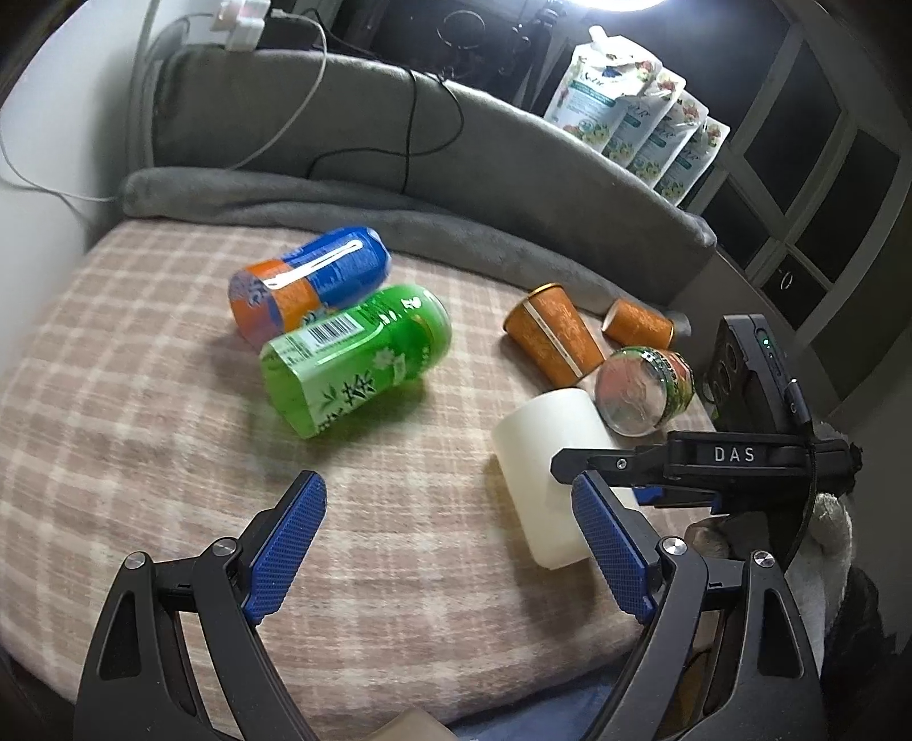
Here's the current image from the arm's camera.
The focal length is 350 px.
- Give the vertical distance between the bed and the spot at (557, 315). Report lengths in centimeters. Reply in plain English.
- It's 5.7 cm up.
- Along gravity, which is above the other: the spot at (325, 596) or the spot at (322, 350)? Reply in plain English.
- It's the spot at (322, 350).
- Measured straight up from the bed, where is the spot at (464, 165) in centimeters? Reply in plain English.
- It's 10.9 cm up.
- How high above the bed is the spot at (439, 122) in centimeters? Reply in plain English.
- It's 14.7 cm up.
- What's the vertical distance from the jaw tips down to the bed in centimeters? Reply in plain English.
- The tips are 7.5 cm up.
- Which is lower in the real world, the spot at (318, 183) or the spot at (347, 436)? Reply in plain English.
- It's the spot at (347, 436).
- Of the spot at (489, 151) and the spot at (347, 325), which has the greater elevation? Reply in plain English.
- The spot at (489, 151) is higher.
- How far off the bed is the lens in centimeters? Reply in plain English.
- The camera is at 18.6 cm.
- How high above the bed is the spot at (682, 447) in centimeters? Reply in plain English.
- It's 12.4 cm up.
